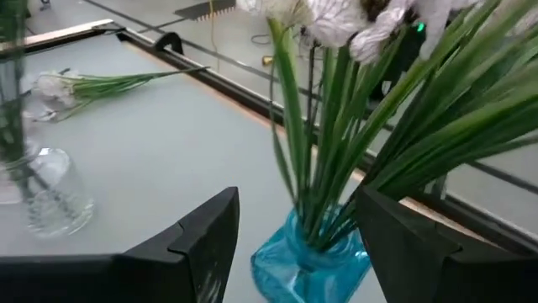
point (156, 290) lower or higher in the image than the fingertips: Lower.
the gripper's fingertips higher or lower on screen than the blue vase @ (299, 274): Higher.
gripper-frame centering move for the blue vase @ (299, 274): Right: 1 cm, down: 8 cm.
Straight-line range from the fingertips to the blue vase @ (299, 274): 10 cm.
